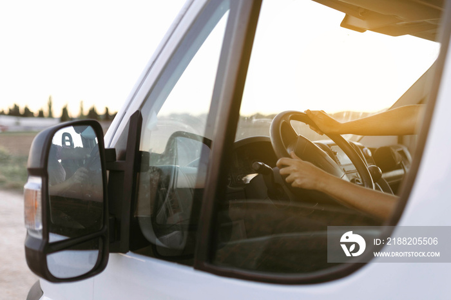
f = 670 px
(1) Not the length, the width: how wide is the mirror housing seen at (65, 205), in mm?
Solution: 199 mm
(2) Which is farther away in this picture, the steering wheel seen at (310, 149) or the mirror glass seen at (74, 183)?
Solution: the steering wheel
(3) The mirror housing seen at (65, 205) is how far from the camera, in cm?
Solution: 167.1 cm
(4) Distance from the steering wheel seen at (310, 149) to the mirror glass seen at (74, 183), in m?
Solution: 0.780 m
